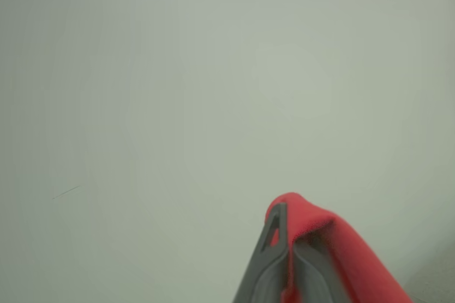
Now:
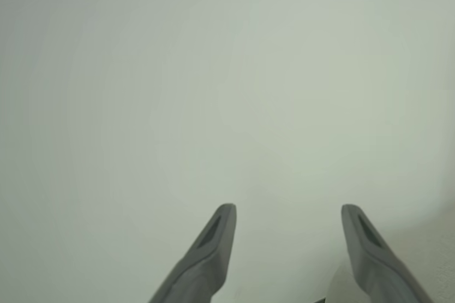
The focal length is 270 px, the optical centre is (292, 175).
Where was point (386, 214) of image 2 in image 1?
[439, 225]
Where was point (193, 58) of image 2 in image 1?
[229, 151]
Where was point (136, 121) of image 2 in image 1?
[201, 212]
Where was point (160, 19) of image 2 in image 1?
[199, 132]
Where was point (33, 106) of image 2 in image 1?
[129, 225]
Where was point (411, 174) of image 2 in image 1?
[451, 180]
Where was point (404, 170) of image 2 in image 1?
[442, 178]
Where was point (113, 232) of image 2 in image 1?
out of view
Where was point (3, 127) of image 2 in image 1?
[112, 246]
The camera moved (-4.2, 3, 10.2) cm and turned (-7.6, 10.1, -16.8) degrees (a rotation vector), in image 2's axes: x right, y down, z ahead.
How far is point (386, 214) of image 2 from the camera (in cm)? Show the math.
Match in image 1: (439, 225)
Lens distortion: small
Without the rotation = (439, 225) rotated by (7.6, -10.1, 16.8) degrees = (367, 217)
Parallax in x = 367 - 386 = -19 px
Pixels from centre = 367 - 292 = 75 px
Depth = (focal length * move right - pixels from centre * move ahead) / parallax = (270 * (-4.2) - 75 * 10.2) / (-19) = (-1134 - 765) / (-19) = -1899 / (-19) = 99.9 cm
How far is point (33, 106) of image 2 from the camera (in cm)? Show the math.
Match in image 1: (129, 225)
Lens distortion: too large to triangulate
Depth by eye ~ 47.5 cm
